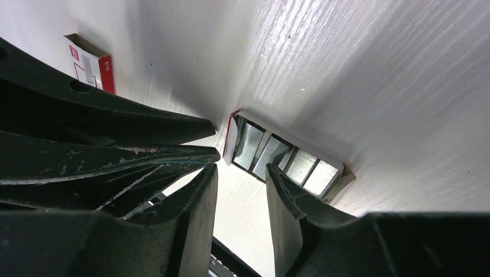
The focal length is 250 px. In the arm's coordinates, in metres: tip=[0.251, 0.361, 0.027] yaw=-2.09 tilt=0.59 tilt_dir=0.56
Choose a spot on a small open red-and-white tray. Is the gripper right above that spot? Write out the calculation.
Small open red-and-white tray: pixel (231, 137)
Where the gripper would land: (250, 156)
Gap right in the picture ≈ -0.013 m
Gap up in the picture ≈ 0.011 m
Picture right, in the arm's axes = (cos(yaw), sin(yaw)) = (cos(-2.09), sin(-2.09)) = (-0.496, -0.868)
Picture up, in the arm's axes = (-sin(yaw), cos(yaw)) = (0.868, -0.496)
Move = gap right × picture right + gap up × picture up = -0.013 × (-0.496, -0.868) + 0.011 × (0.868, -0.496) = (0.016, 0.006) m
New position = tip + move = (0.251, 0.361) + (0.016, 0.006) = (0.267, 0.367) m
Length of the move = √(0.016² + 0.006²) = 0.017 m
Lined up (within 0.02 m)? 0.017 < 0.02, so yes
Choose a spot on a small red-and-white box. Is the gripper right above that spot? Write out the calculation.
Small red-and-white box: pixel (90, 63)
Where the gripper would land: (250, 156)
Gap right in the picture ≈ -0.142 m
Gap up in the picture ≈ 0.036 m
Picture right, in the arm's axes = (cos(yaw), sin(yaw)) = (cos(-2.09), sin(-2.09)) = (-0.496, -0.868)
Picture up, in the arm's axes = (-sin(yaw), cos(yaw)) = (0.868, -0.496)
Move = gap right × picture right + gap up × picture up = -0.142 × (-0.496, -0.868) + 0.036 × (0.868, -0.496) = (0.102, 0.105) m
New position = tip + move = (0.251, 0.361) + (0.102, 0.105) = (0.353, 0.466) m
Length of the move = √(0.102² + 0.105²) = 0.146 m
Lined up (within 0.02 m)? 0.146 ≥ 0.02, so no
